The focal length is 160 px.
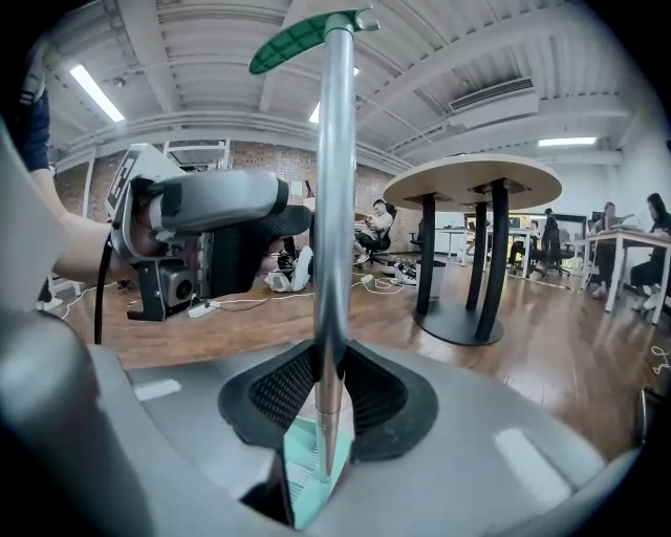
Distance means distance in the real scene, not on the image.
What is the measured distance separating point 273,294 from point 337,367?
1313 mm

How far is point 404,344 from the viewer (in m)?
0.644

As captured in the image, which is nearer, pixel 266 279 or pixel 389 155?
pixel 266 279

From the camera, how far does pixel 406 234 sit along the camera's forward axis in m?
4.730

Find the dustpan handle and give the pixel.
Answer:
(332, 188)

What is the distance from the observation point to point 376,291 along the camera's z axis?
138.8 cm

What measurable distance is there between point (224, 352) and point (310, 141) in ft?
12.075

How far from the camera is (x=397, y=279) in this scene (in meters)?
1.680

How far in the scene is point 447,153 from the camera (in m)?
3.336

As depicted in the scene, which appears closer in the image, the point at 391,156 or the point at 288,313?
the point at 288,313

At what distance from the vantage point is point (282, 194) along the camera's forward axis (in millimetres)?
75

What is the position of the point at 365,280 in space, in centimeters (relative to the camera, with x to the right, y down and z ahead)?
(34.9, 17.3, 170.1)

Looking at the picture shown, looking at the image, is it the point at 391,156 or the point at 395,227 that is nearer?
the point at 391,156

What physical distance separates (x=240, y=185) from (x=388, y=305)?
1.145m

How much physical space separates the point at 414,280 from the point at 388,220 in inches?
49.41

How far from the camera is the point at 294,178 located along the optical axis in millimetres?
2812

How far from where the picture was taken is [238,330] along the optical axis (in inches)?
28.29

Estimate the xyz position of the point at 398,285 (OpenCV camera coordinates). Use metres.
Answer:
(0.671, 0.215, 1.539)
